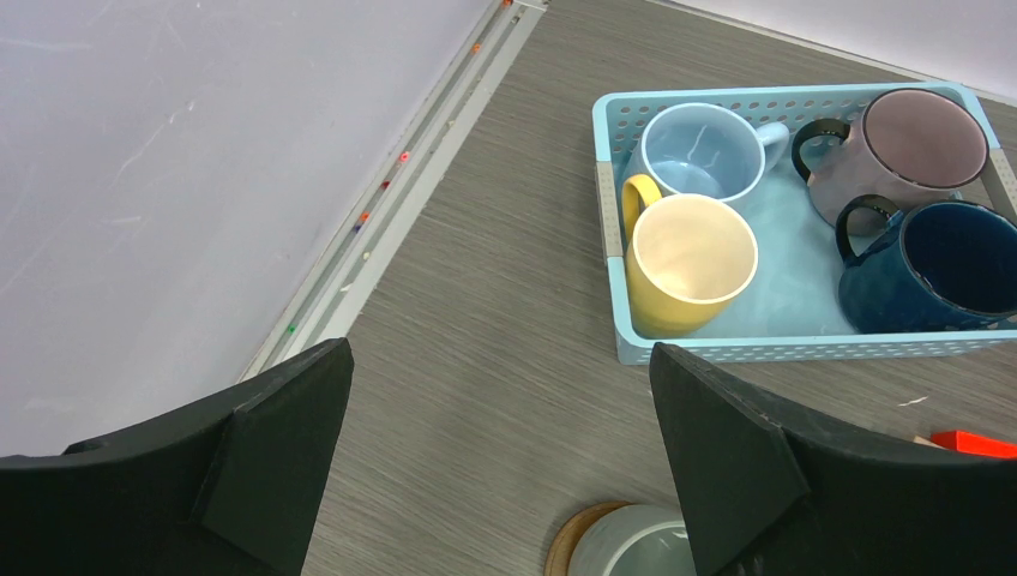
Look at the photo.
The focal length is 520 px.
1. How wide must the gripper open to fit around the cream-yellow mug located at (693, 250)? Answer in a sentence.
The estimated width of the cream-yellow mug located at (693, 250) is 8.4 centimetres.
2. Range to the mauve mug located at (924, 138)? Answer in a sentence.
Along the camera's viewing axis, the mauve mug located at (924, 138) is 38.1 centimetres out.
3. Which of the two, the light blue mug located at (708, 150) or the blue basket located at (612, 258), is further from the camera? Answer in a sentence.
Of the light blue mug located at (708, 150) and the blue basket located at (612, 258), the more remote from the camera is the light blue mug.
4. How far is the navy mug located at (948, 258) from me, looking through this camera? Answer in a sentence.
Measured from the camera, the navy mug located at (948, 258) is 38.7 centimetres away.
